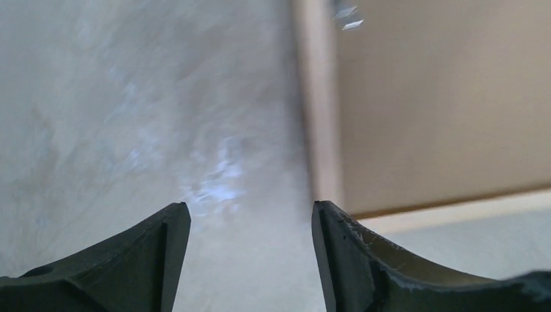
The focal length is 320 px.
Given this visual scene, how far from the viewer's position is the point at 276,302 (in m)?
0.266

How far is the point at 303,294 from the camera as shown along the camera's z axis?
0.869 ft

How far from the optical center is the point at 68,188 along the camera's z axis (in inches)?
8.37

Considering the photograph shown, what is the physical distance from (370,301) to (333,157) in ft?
0.480

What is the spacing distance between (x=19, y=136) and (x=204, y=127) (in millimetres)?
116

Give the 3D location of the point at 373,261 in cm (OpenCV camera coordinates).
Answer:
(2.4, 2.6, 8.0)

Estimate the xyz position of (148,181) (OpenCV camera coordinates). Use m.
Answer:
(-0.086, 0.017, 0.215)

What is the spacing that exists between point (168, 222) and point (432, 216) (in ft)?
0.672

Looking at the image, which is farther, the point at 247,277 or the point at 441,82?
the point at 247,277

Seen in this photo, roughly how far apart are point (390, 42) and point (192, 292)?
23.1 cm

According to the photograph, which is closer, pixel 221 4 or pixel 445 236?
pixel 221 4

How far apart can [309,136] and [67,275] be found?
16.5 centimetres

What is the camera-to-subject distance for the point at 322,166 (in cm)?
22.2

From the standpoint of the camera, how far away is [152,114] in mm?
198

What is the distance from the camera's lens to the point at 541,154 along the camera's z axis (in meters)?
0.231

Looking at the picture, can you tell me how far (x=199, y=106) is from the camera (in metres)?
0.199

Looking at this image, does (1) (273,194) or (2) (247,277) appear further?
(2) (247,277)

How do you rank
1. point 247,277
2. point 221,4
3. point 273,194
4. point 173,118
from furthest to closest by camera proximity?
point 247,277 > point 273,194 > point 173,118 > point 221,4

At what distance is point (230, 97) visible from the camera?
7.80 inches

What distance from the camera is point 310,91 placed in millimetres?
201

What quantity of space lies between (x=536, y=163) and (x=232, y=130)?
0.718ft

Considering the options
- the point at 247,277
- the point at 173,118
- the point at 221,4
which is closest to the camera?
the point at 221,4

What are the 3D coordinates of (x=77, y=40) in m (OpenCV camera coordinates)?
(-0.112, -0.066, 0.178)
